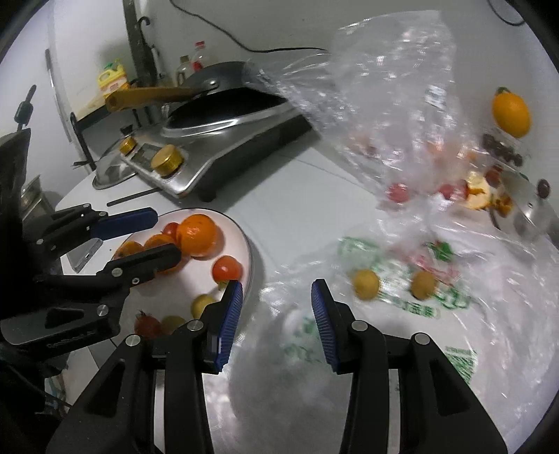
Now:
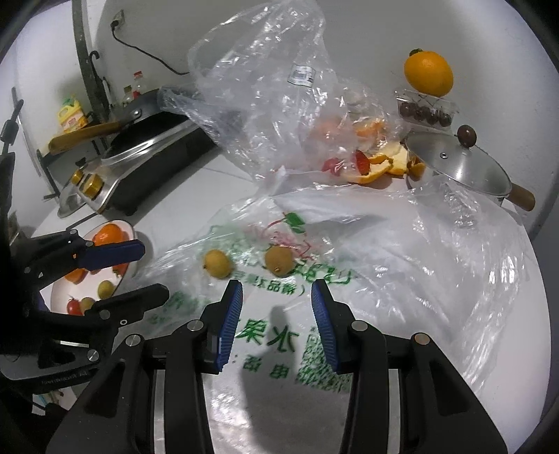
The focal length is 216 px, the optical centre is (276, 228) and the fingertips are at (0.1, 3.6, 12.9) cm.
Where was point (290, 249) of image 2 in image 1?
[433, 275]
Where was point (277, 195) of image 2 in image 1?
[429, 221]
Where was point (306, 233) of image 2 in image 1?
[450, 262]
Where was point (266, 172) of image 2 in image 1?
[388, 186]
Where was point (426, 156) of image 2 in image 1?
[515, 198]
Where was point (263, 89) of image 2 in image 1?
[397, 100]
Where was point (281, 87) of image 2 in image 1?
[414, 101]
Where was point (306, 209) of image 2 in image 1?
[455, 240]
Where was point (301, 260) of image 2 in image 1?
[440, 286]
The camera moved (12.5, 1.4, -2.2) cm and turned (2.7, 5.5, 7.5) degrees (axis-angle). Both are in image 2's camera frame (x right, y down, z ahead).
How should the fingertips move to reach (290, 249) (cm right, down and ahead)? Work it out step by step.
In image 1: (433, 275)
Lens distortion: too large to triangulate
Depth by eye ≈ 19.4 cm
Right of the camera = (x - centre x) · depth / focal length = (290 - 276) · 19.4 / 216 = 1.3 cm
Down from the camera = (y - centre y) · depth / focal length = (249 - 228) · 19.4 / 216 = 1.9 cm
From the fingertips = (right, down, depth) - fingertips = (1.3, 1.9, 19.4) - (0.1, 3.6, 12.9) = (1.2, -1.7, 6.5) cm
Between the fingers? no
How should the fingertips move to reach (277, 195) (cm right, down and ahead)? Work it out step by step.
In image 1: (429, 221)
Lens distortion: too large to triangulate
Depth by eye ≈ 19.7 cm
Right of the camera = (x - centre x) · depth / focal length = (277 - 276) · 19.7 / 216 = 0.1 cm
Down from the camera = (y - centre y) · depth / focal length = (195 - 228) · 19.7 / 216 = -3.0 cm
From the fingertips = (right, down, depth) - fingertips = (0.1, -3.0, 19.7) - (0.1, 3.6, 12.9) = (0.0, -6.6, 6.8) cm
Between the fingers? no
